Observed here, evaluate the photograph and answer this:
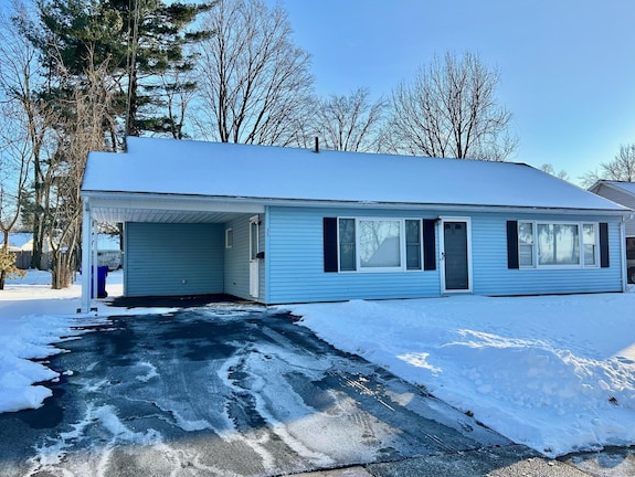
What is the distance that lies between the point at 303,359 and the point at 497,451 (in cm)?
294

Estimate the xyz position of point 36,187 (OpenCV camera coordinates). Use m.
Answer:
(-11.97, -2.19, 21.10)

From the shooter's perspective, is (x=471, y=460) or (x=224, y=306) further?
(x=224, y=306)

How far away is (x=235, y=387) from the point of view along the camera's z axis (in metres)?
4.72

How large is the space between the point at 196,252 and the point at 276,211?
463cm

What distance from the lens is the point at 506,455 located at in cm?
324

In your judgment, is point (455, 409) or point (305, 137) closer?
point (455, 409)

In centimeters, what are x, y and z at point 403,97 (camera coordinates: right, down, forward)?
(505, -824, 2866)

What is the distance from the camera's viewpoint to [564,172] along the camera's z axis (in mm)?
42536

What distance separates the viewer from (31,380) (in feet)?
15.7

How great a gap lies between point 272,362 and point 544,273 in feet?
33.5

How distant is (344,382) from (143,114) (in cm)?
2250

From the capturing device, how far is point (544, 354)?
15.3 ft

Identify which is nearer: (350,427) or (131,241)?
(350,427)

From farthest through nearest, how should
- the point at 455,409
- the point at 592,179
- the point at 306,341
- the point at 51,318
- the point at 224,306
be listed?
the point at 592,179 → the point at 224,306 → the point at 51,318 → the point at 306,341 → the point at 455,409

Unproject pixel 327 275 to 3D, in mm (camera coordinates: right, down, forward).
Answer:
(234, 862, 11391)

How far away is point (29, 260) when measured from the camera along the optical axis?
3316cm

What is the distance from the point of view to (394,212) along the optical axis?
39.2 ft

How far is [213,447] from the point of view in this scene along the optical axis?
3.28 m

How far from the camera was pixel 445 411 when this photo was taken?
13.5ft

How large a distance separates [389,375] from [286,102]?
24152 millimetres

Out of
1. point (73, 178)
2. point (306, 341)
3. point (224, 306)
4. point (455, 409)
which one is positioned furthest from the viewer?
point (73, 178)

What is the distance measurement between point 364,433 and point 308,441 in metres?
0.44
